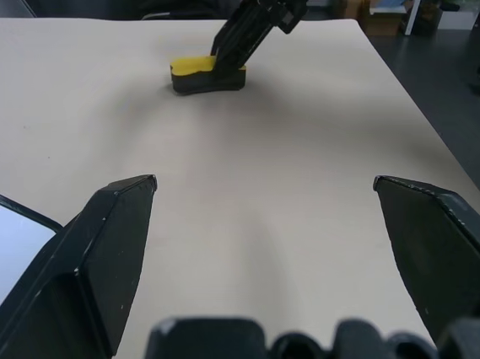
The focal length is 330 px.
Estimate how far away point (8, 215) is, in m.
0.157
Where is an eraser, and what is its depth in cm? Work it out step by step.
Pixel: (191, 74)
Opposite edges: (206, 55), (210, 91)
Span in pixels = √((210 - 206)² + (91 - 55)²) = 36 px
Physical span ≈ 3.3 cm
Distance from the camera = focal length × physical span / span in pixels = 330 × 3.3 / 36 = 30.2 cm
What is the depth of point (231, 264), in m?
0.169
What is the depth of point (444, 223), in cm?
7.0
